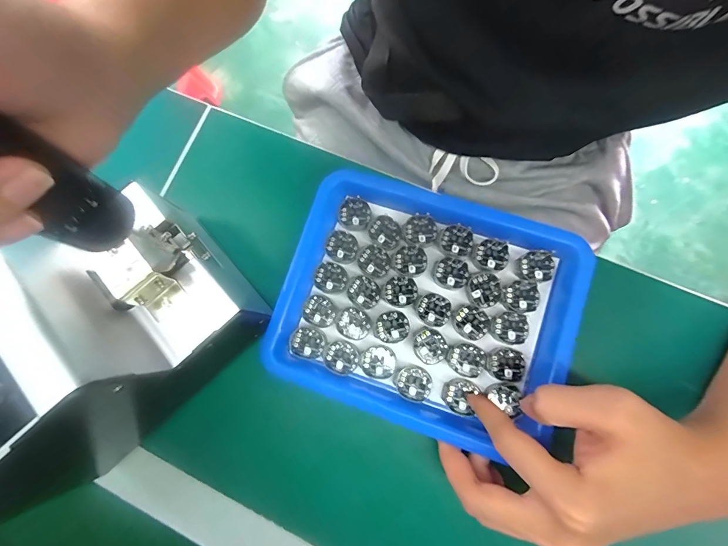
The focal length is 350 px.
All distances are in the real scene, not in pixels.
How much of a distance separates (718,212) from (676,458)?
1279 millimetres

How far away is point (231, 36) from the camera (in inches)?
10.48

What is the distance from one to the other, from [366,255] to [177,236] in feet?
0.453

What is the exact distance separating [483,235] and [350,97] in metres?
0.227

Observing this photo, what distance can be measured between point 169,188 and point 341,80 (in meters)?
0.217

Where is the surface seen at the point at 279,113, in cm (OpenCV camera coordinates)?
(-26.7, -50.5, 112.5)

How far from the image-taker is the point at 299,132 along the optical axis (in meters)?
0.460

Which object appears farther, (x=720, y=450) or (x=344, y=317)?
(x=344, y=317)

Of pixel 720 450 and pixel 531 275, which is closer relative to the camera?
pixel 720 450

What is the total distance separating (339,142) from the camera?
42.8 cm

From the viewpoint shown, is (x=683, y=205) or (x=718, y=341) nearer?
(x=718, y=341)

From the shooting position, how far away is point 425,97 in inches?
12.85

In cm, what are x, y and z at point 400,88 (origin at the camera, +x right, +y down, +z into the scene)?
(3.4, -17.3, 33.3)

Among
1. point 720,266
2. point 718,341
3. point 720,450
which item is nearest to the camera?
point 720,450

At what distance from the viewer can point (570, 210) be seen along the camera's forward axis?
1.273 feet

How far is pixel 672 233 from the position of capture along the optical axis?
1043 millimetres

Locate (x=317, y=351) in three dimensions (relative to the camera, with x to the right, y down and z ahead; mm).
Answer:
(-36, 62, 280)

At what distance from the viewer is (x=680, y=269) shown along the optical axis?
1032 millimetres

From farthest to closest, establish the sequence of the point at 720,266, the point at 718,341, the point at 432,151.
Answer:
1. the point at 720,266
2. the point at 432,151
3. the point at 718,341

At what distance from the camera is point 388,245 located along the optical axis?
11.38 inches

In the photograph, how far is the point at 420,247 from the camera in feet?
0.937

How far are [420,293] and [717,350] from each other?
221mm

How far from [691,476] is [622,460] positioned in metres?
0.036
